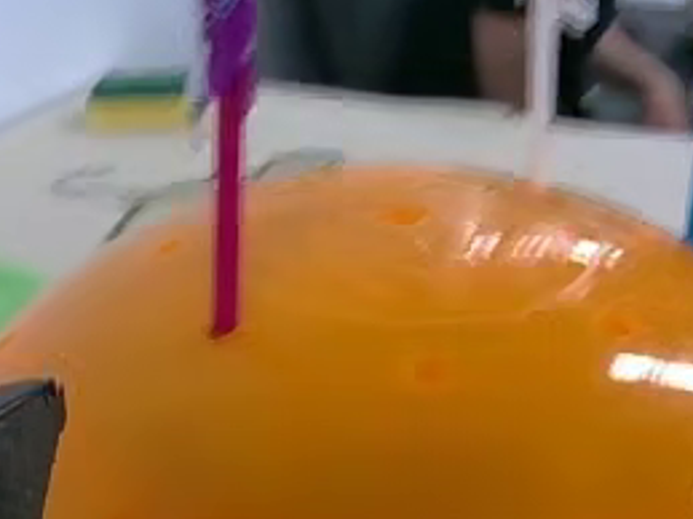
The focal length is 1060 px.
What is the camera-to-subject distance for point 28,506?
0.300ft

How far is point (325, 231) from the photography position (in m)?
0.16

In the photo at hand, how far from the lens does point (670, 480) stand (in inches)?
4.72

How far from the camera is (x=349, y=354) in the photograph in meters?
0.13

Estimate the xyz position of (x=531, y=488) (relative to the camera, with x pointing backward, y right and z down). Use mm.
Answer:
(-117, 21, 26)

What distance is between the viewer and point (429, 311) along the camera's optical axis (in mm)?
135

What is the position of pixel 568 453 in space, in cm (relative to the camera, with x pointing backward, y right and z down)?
(-12.0, 2.5, 2.2)

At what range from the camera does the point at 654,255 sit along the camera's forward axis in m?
0.16

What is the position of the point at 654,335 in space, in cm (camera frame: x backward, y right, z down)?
(-13.9, 4.1, 1.0)

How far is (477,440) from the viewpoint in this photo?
0.12 m

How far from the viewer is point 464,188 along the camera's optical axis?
0.563 ft

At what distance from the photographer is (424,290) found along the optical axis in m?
0.14
